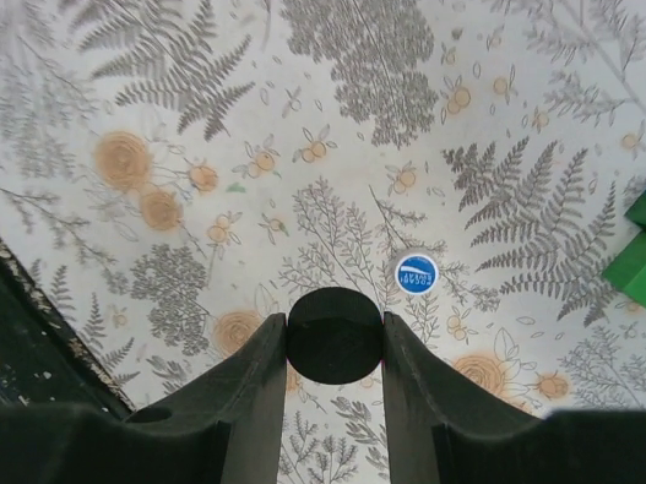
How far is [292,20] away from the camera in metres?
0.30

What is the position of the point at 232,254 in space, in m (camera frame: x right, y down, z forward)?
(-0.063, 0.009, 0.340)

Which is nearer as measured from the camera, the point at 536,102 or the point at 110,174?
the point at 536,102

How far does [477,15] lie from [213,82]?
169mm

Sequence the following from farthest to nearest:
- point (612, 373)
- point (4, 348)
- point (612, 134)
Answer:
point (4, 348) > point (612, 373) > point (612, 134)

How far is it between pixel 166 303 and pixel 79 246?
2.91 inches

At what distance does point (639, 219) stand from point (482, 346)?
0.13 meters

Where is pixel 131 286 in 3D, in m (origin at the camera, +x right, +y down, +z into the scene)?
(-0.139, 0.032, 0.354)

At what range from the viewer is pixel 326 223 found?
32.8 cm

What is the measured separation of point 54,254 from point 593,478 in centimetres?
38.9

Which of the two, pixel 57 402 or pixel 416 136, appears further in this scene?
pixel 57 402

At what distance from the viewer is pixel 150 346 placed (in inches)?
14.28

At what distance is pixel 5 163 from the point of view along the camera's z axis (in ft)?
1.13

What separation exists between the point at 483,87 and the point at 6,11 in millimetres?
309

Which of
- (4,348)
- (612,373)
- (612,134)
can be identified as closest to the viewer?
(612,134)

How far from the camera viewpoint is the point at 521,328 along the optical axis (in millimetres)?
328

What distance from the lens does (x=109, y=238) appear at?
0.35 meters

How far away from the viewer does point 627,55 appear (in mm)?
285

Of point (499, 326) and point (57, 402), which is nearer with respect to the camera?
point (499, 326)

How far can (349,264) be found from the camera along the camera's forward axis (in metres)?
0.33

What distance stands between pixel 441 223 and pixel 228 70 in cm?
17.0

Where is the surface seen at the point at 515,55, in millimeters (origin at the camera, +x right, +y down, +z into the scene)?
(117, -114, 292)

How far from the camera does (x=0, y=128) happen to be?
34.0 cm
